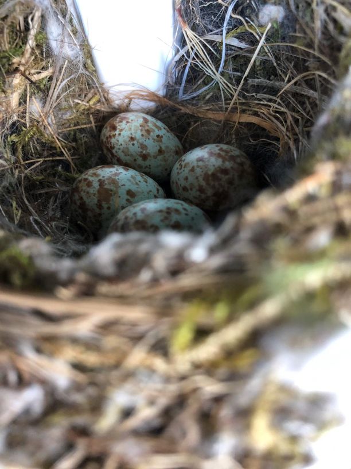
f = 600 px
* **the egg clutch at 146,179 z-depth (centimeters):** 13.4
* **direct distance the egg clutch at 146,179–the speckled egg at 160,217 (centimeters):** 2.3
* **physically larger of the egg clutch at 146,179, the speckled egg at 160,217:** egg clutch
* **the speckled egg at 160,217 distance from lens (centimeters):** 11.2
